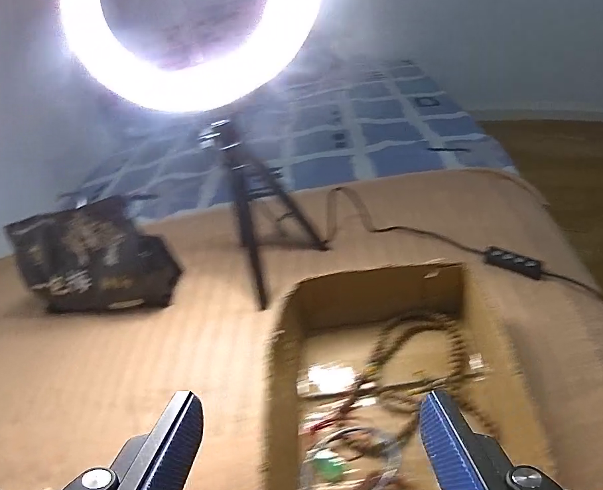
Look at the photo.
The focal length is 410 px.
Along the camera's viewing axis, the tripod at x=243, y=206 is 42.5 centimeters out.
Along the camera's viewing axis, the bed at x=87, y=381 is 39.6 centimeters out.
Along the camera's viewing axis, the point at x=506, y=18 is 131.7 centimeters out.
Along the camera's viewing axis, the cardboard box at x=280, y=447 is 25.9 centimeters out.
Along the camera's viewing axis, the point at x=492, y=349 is 28.6 centimeters out.
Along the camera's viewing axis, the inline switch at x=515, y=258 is 40.5 centimeters out.
